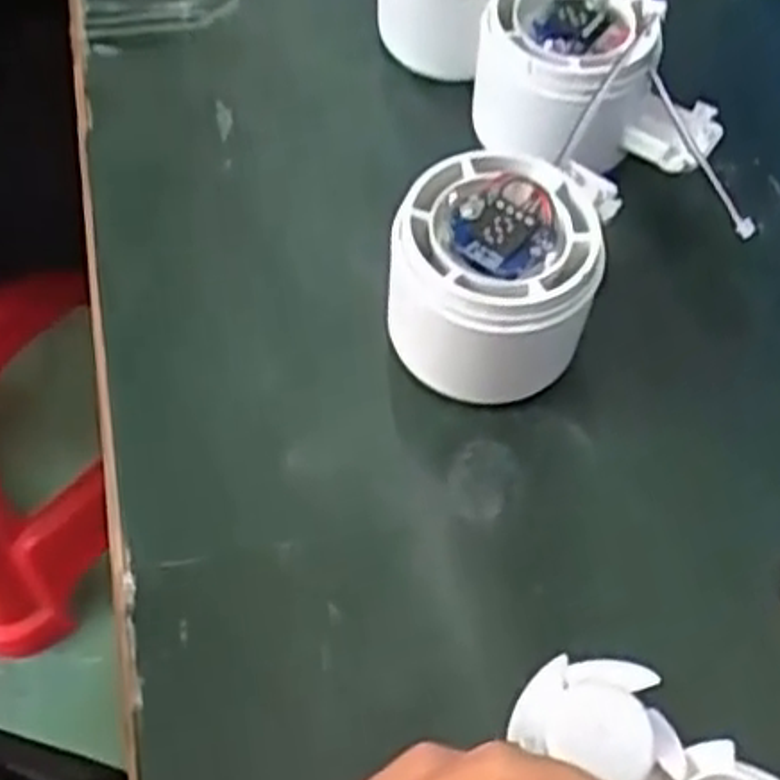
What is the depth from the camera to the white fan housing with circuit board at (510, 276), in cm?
31.2
